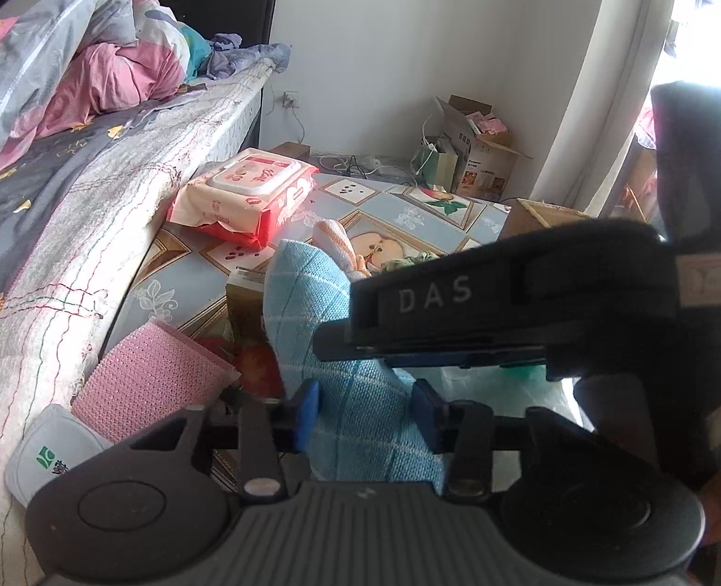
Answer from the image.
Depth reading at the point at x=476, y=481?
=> 6 cm
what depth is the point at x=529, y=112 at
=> 149 cm
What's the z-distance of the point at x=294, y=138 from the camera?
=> 179 cm
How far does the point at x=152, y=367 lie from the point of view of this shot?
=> 20 cm
